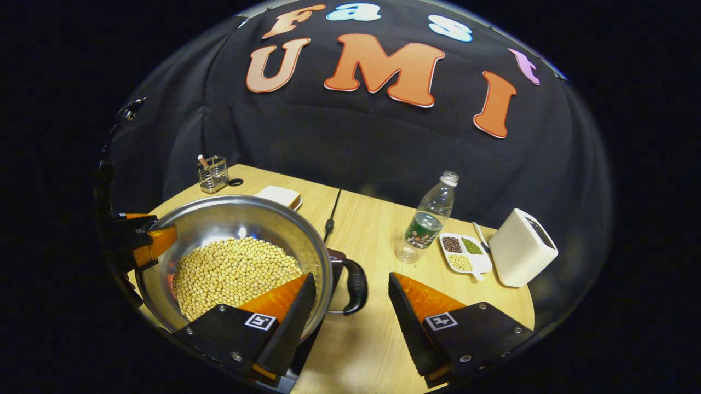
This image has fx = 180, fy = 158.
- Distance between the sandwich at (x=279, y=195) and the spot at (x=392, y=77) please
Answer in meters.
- About 0.520 meters.
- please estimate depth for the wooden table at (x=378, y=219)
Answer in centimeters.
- About 48.1 centimeters.
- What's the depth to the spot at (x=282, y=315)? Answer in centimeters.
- About 7.7 centimeters.
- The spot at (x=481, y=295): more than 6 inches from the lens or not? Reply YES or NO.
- YES.
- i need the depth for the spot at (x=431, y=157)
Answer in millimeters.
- About 548 millimeters.
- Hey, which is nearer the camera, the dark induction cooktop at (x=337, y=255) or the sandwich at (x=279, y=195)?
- The dark induction cooktop.
